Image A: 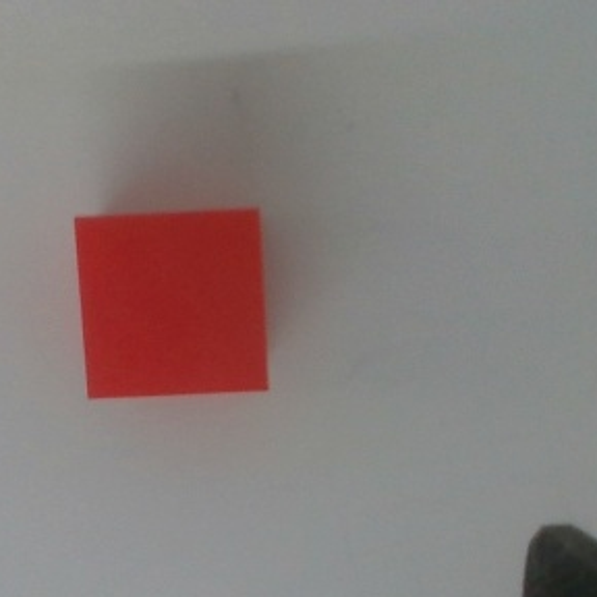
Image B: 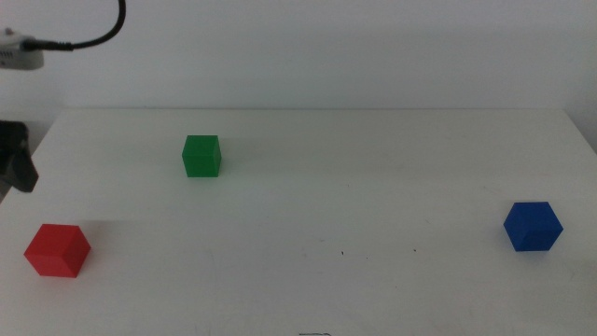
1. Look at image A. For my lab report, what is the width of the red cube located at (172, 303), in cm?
4.8
